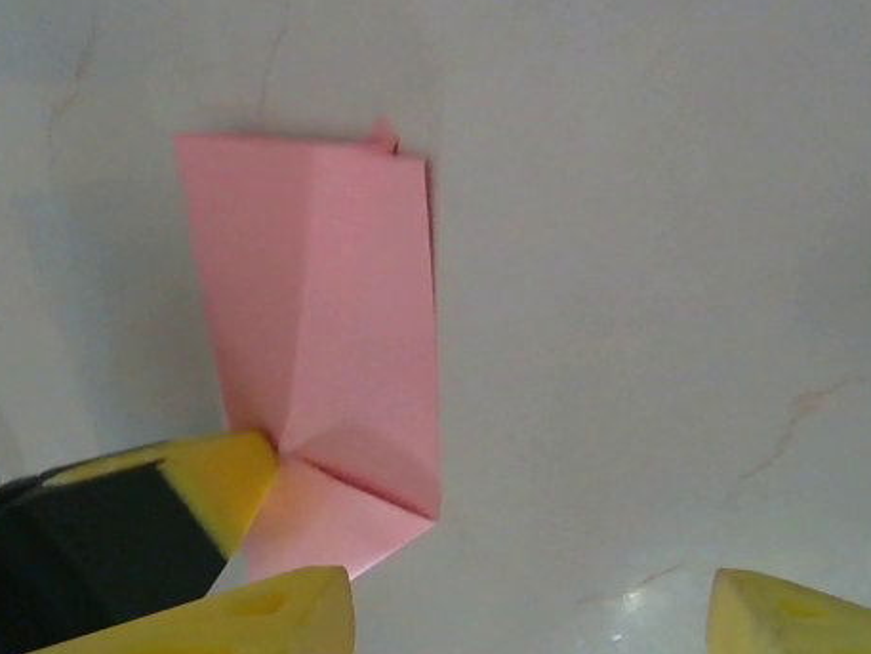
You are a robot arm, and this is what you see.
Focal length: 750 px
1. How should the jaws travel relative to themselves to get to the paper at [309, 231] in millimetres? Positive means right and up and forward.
-63, 2, 136
